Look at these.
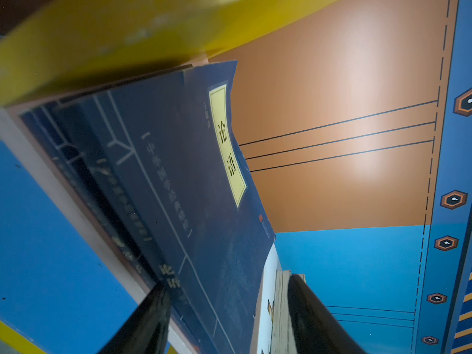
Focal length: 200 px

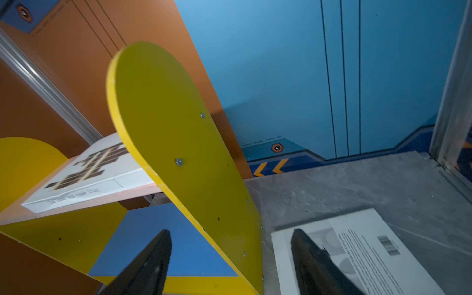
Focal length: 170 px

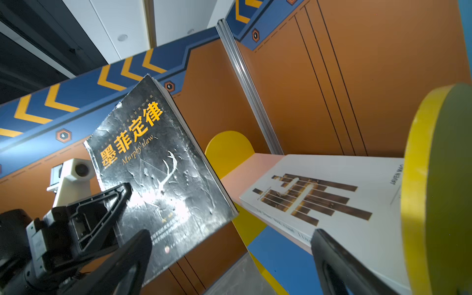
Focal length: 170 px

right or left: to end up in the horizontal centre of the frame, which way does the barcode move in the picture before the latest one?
left

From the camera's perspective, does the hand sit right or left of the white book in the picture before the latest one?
right

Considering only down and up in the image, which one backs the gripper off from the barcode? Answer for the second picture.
up

